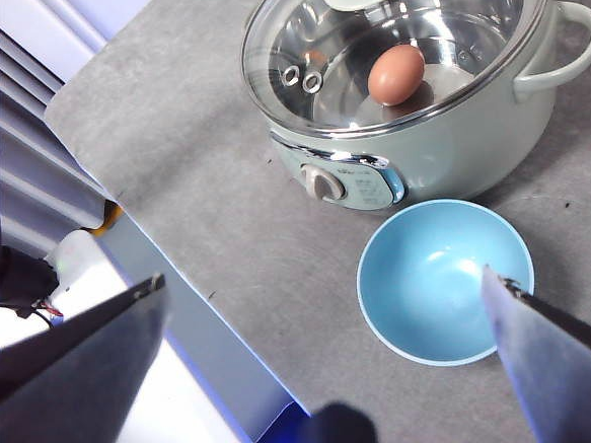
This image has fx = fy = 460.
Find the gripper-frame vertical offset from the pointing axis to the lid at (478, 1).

Up 8.7 cm

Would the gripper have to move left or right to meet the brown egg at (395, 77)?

right

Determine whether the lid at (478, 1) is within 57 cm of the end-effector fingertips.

Yes

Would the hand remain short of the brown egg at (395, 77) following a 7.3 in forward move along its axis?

Yes

